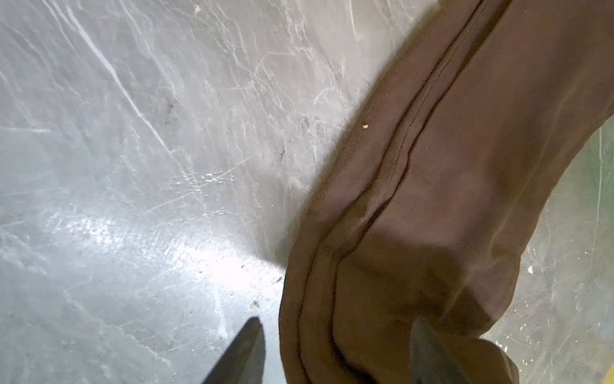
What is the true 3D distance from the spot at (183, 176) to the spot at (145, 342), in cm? About 11.6 cm
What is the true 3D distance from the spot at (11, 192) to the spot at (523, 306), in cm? About 52.5 cm
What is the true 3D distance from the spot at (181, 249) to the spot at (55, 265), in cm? About 6.6 cm
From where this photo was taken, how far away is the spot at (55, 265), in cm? About 19.7 cm
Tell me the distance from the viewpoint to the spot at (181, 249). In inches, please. About 8.5 in
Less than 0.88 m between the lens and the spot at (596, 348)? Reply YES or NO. YES
